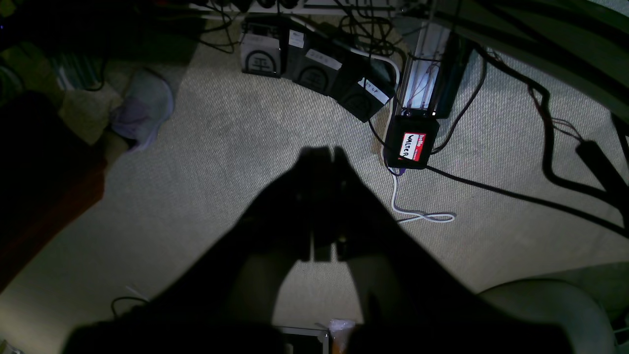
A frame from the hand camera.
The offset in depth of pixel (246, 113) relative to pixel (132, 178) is -162mm.
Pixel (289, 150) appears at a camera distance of 690mm.
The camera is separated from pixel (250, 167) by 734mm.
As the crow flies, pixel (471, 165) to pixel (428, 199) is 148mm.
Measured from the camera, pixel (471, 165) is 689mm away.
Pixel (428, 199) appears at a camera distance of 772mm.
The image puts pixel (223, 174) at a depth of 758mm.
